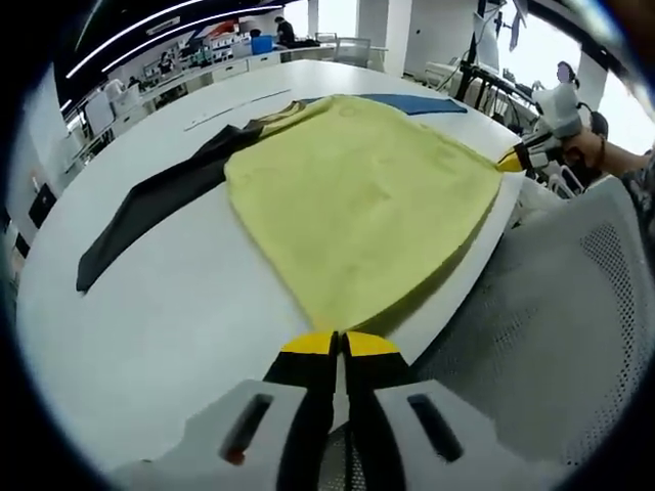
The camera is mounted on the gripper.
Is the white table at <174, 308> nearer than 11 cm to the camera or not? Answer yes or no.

No

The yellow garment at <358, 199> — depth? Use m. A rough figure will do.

0.21 m

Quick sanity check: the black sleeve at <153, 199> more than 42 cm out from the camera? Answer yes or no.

No

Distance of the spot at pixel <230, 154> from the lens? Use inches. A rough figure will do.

11 in

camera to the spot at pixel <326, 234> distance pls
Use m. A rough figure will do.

0.19 m

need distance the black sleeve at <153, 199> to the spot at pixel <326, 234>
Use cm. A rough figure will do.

26 cm

